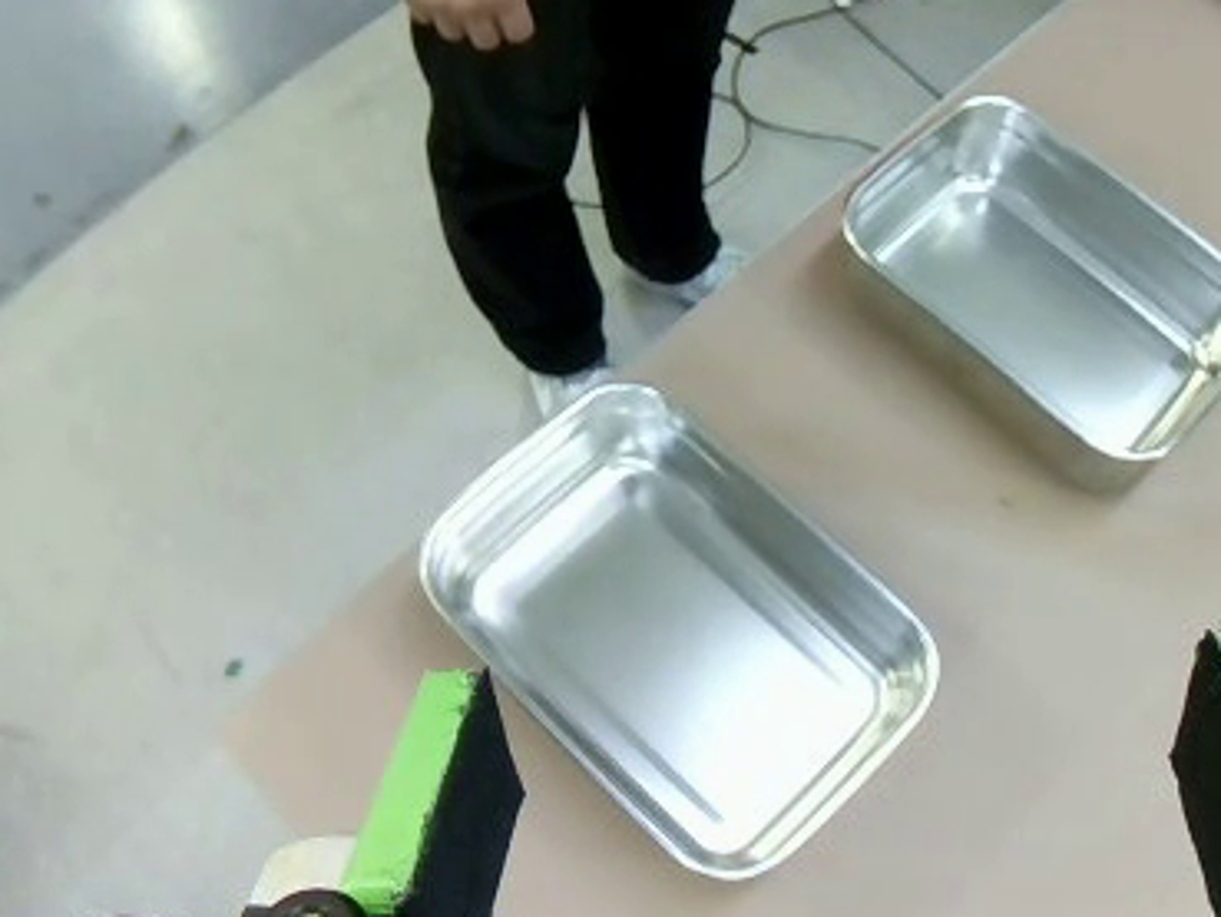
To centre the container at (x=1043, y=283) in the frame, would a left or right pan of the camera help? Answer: right
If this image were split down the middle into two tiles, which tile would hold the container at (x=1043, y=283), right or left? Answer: right
